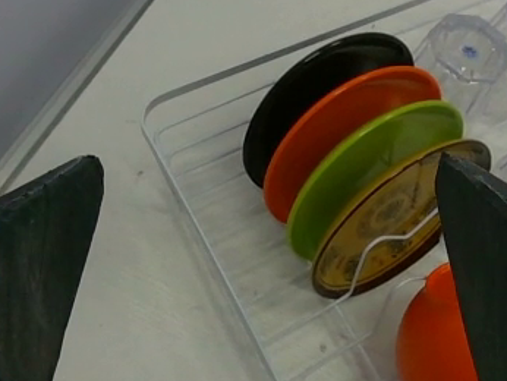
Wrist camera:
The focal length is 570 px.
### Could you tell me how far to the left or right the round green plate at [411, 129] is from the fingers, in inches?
right 3

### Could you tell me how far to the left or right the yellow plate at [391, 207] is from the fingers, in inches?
right 3

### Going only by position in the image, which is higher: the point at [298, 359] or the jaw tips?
the jaw tips

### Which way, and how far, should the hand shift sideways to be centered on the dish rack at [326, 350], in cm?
right 3

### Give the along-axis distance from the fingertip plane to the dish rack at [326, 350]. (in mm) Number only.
60

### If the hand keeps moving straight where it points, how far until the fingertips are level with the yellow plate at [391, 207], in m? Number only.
0.11

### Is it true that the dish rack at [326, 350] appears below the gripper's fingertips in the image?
yes

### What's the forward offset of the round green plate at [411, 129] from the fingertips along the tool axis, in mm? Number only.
153

